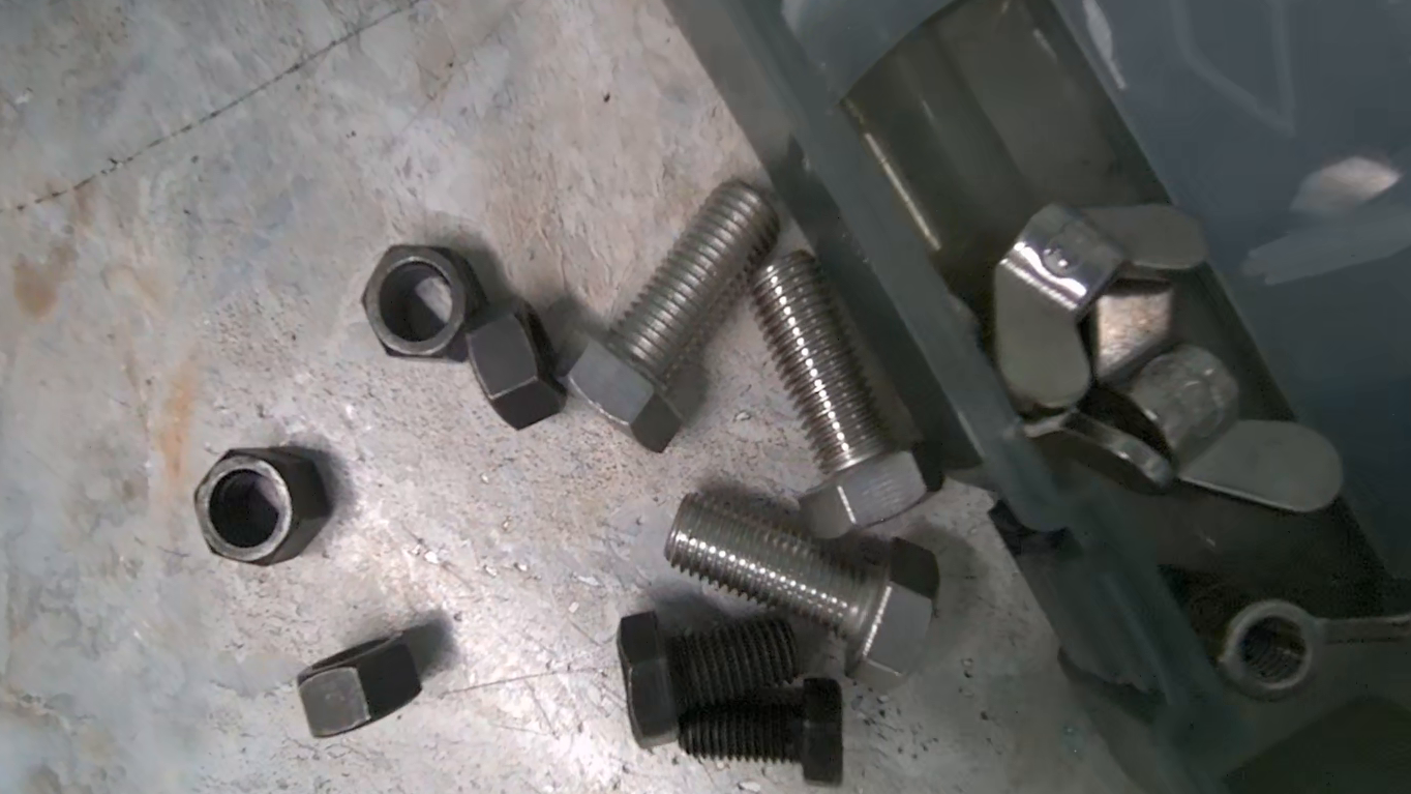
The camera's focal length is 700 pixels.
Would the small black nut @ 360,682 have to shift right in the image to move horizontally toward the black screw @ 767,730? Yes
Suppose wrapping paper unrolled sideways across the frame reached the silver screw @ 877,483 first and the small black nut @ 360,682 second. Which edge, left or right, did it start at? Right
